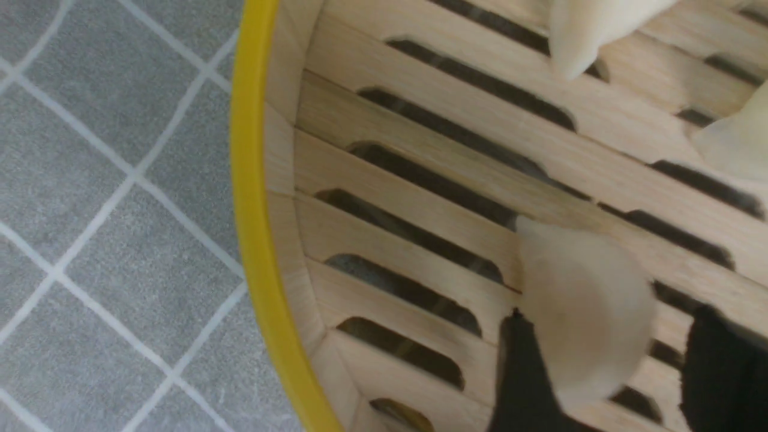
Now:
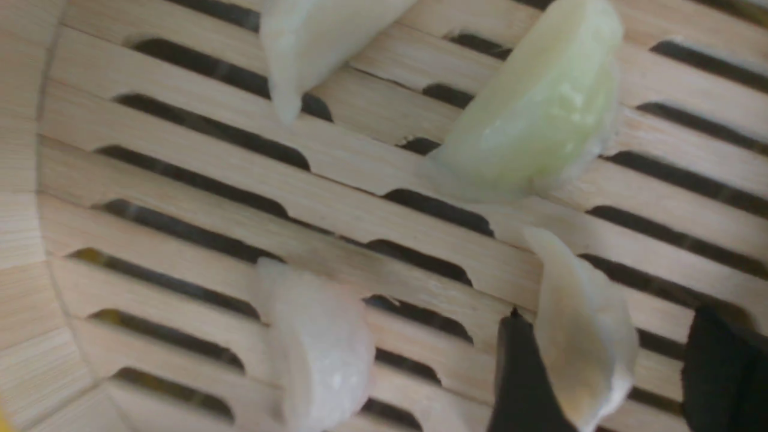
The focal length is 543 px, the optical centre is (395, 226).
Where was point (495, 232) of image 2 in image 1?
[765, 215]
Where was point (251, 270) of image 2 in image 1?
[505, 229]
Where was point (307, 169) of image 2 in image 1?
[573, 130]
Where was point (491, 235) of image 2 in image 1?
[761, 218]
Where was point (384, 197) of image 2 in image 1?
[652, 166]
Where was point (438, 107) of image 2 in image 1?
[721, 77]
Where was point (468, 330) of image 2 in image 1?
[726, 315]
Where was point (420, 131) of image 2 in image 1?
[700, 100]
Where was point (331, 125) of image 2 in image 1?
[607, 86]
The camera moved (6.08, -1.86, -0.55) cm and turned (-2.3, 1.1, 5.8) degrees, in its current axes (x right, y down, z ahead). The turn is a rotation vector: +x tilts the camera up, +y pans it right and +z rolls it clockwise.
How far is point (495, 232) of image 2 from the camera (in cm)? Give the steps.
Match in image 1: (765, 215)
Lens distortion: small
Corrected for the turn = (765, 215) rotated by (2.3, -1.1, -5.8) degrees = (747, 157)
Parallax in x = 747 - 495 = 252 px
Pixels from centre = 747 - 395 = 352 px
Depth = (focal length · move right - pixels from centre · move ahead) / parallax = (543 · 6.08 - 352 · (-0.55)) / 252 = (3301.44 - (-193.6)) / 252 = 3495.04 / 252 = 13.9 cm
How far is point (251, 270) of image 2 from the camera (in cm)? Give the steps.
Match in image 1: (505, 229)
Lens distortion: small
Corrected for the turn = (505, 229) rotated by (2.3, -1.1, -5.8) degrees = (493, 197)
Parallax in x = 493 - 251 = 242 px
Pixels from centre = 493 - 395 = 98 px
Depth = (focal length · move right - pixels from centre · move ahead) / parallax = (543 · 6.08 - 98 · (-0.55)) / 242 = (3301.44 - (-53.9)) / 242 = 3355.34 / 242 = 13.9 cm
